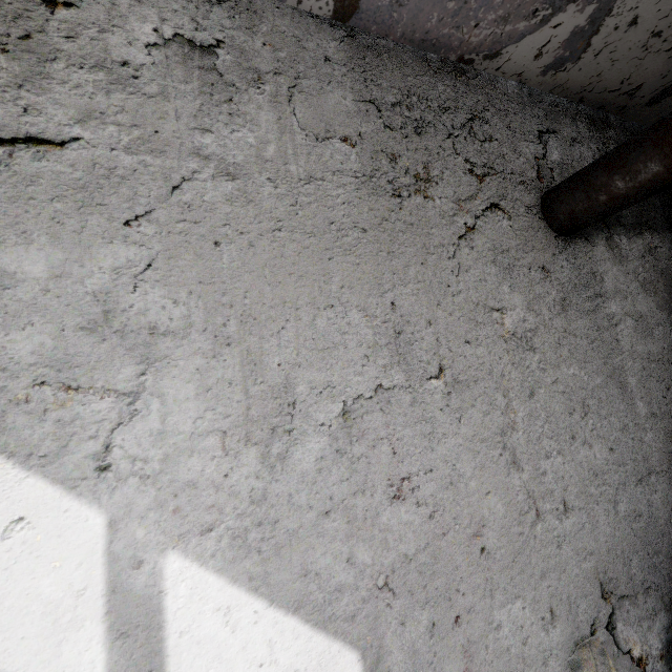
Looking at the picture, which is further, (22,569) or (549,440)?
(549,440)

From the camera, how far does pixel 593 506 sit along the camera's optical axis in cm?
317

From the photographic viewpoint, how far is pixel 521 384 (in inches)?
124

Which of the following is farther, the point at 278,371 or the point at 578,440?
the point at 578,440

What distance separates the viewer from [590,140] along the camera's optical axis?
4.50 metres

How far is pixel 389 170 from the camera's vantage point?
3.07 metres

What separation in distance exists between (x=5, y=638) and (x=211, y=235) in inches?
93.4

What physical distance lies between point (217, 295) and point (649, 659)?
193 inches

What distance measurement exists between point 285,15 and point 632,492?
18.5ft

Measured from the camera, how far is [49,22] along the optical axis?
2.24 metres

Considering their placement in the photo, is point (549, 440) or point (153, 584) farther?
point (549, 440)

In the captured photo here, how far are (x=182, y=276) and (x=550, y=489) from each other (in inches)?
139

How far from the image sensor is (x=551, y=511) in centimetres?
297

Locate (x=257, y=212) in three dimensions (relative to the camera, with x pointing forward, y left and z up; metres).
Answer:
(2.51, 0.58, 0.92)

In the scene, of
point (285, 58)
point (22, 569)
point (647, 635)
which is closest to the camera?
point (22, 569)

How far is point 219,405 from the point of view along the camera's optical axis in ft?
7.04

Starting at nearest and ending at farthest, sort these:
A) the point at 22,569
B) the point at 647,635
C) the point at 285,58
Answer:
the point at 22,569 < the point at 285,58 < the point at 647,635

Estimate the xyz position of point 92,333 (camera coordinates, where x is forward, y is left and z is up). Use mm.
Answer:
(1972, 1426, 15)

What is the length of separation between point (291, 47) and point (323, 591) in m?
4.25

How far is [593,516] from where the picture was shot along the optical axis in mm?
3143

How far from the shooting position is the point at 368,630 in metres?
2.20

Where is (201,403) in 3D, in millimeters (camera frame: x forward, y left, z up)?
(2107, 846, -425)

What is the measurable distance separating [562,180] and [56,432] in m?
5.37
